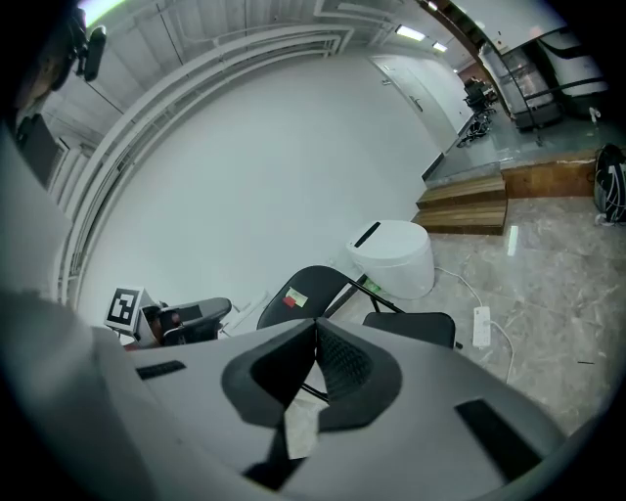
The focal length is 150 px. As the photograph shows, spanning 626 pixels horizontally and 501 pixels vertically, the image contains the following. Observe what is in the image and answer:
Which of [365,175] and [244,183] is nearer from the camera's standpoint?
[244,183]

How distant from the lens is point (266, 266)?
1.29 metres

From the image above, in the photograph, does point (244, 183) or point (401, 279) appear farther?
point (244, 183)

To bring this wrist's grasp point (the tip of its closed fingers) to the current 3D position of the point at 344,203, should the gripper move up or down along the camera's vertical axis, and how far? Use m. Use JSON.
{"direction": "up", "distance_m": 0.484}

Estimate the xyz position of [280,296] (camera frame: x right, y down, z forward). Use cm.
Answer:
(-13.1, 19.3, 55.4)

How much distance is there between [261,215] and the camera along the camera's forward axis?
1.25 metres

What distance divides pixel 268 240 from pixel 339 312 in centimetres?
100.0

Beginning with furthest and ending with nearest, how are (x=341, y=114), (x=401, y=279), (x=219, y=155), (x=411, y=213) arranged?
1. (x=411, y=213)
2. (x=341, y=114)
3. (x=219, y=155)
4. (x=401, y=279)

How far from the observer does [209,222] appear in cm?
115.2

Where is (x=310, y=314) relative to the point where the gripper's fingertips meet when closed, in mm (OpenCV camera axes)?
(-6, 207, 430)

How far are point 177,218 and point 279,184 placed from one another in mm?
1011

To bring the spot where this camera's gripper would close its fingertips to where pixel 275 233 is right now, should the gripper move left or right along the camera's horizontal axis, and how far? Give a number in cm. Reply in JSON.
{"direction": "left", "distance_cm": 33.6}

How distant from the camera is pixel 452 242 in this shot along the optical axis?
3.387ft

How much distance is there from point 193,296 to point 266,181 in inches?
50.87

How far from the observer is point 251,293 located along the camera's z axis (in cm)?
127.5

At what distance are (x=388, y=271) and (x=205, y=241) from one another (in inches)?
58.34

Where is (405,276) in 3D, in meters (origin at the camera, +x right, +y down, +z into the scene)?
(0.573, 0.188, 0.834)

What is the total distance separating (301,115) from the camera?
4.131ft

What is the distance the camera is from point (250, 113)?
1141 mm

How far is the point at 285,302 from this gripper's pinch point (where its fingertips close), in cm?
47.5

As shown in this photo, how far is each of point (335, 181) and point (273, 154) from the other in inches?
25.48

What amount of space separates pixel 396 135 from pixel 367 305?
6.914 feet

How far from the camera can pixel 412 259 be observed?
0.75 metres

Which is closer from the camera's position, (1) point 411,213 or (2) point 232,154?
(2) point 232,154

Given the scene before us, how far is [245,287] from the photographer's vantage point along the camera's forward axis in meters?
1.26

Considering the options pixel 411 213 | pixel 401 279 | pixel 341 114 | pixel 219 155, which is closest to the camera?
pixel 401 279

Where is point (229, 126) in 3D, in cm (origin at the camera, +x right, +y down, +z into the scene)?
(-83.4, -118.4, 110.7)
